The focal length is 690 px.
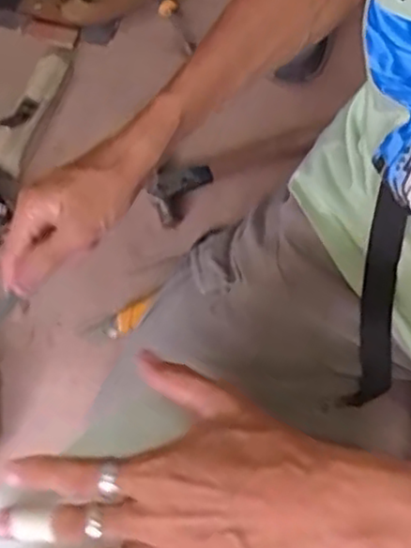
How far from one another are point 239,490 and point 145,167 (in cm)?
23.4

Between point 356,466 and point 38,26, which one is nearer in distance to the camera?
point 356,466

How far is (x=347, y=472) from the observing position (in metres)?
0.345

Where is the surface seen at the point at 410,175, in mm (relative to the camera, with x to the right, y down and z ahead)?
(116, -56, 387)

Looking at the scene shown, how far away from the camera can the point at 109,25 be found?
3.275ft

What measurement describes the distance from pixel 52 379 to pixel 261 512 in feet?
1.563

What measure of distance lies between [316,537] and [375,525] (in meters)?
0.029

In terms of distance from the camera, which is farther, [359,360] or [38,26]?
[38,26]

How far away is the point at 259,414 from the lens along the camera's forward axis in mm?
381

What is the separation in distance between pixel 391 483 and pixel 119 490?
0.444 feet

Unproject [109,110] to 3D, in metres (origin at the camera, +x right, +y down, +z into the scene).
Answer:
(-0.139, -0.236, 0.975)

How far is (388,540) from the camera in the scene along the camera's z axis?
1.093ft

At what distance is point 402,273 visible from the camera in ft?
1.652

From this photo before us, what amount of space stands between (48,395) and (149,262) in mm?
197

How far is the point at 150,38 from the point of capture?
3.285 feet

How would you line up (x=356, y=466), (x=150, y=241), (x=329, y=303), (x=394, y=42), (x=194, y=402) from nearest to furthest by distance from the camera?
(x=394, y=42)
(x=356, y=466)
(x=194, y=402)
(x=329, y=303)
(x=150, y=241)

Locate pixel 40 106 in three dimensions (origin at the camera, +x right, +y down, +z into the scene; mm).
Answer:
(-221, -225, 906)

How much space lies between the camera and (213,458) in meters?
0.366

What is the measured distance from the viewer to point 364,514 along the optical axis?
0.336 meters

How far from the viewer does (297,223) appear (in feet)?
1.830

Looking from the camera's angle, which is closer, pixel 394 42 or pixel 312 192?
pixel 394 42

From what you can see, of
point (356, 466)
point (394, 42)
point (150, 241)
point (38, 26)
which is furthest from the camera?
point (38, 26)

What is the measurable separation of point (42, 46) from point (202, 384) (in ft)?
2.437
